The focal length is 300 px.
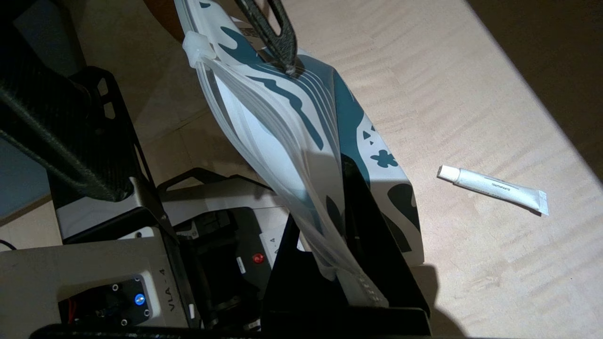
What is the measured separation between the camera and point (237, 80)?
0.078 meters

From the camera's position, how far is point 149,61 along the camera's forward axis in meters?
1.269

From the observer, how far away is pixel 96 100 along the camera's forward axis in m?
0.518

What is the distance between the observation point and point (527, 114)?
0.756 feet

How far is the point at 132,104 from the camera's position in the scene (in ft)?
4.106

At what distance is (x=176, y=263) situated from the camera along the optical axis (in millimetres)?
490

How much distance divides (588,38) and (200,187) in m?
0.804

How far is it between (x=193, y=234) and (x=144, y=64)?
0.846 meters

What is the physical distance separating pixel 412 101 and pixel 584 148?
0.126 meters

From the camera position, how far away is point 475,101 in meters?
0.239

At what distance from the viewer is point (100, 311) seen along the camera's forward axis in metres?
0.446

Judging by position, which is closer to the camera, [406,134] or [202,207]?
[406,134]

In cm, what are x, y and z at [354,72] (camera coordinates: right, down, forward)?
(4.2, -8.5, 26.1)

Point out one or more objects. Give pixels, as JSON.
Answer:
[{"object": "bag", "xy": [302, 141]}]

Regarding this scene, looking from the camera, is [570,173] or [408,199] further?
[570,173]

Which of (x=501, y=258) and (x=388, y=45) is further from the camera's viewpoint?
(x=388, y=45)

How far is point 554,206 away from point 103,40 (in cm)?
167.6

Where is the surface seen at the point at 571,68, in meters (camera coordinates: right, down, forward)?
(0.204, -0.078, 0.231)
